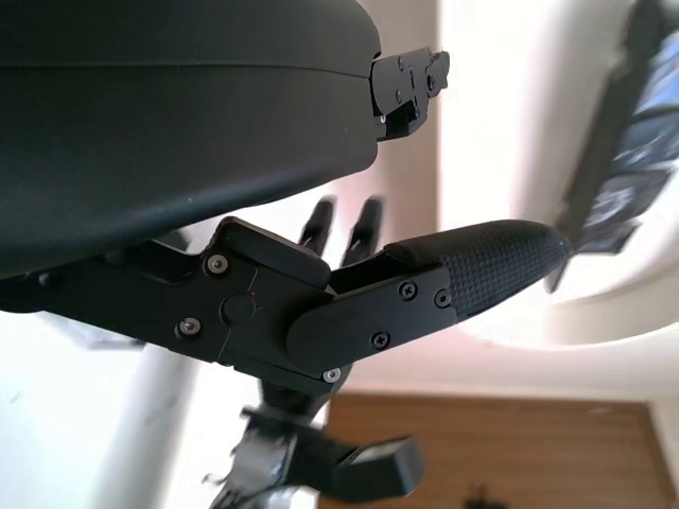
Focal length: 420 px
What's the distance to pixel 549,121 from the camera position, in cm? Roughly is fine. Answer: approx. 55 cm
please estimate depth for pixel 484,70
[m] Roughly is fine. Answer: approx. 0.51 m
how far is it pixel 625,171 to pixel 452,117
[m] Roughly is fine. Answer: approx. 0.22 m
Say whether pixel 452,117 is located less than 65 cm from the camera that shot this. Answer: yep
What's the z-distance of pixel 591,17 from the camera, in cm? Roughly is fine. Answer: approx. 45 cm
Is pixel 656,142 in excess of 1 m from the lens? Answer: nope
